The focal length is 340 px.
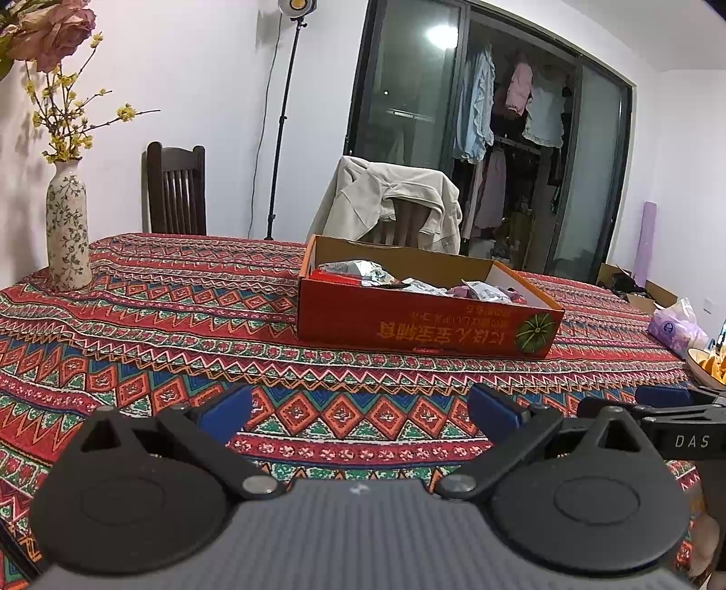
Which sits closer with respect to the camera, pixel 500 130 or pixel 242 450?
pixel 242 450

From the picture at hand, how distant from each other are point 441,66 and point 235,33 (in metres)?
1.365

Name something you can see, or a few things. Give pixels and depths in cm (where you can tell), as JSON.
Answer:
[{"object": "shallow red-orange cardboard box", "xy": [427, 325], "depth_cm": 36.3}, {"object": "flowered vase", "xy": [68, 232]}, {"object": "purple tissue pack", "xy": [676, 325]}]

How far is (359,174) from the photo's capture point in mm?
1220

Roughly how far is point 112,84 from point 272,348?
69.2cm

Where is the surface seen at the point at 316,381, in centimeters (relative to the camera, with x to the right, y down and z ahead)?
(-3.9, 7.2, 29.8)

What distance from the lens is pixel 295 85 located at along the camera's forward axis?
5.224 feet

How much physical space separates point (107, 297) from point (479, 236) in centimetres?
389.4

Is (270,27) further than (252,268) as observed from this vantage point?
Yes

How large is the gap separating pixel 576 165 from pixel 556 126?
2.549 ft

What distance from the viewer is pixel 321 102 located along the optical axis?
1.700 meters

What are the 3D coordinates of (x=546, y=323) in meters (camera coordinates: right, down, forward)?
(0.230, 0.027, 0.375)

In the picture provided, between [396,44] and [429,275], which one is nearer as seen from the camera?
[429,275]

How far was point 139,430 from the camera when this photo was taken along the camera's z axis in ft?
0.245

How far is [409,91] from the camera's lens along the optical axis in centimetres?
187.7

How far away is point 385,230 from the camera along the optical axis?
4.333ft

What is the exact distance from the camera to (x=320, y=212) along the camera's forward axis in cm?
129.7

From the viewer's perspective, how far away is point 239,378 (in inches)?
11.09
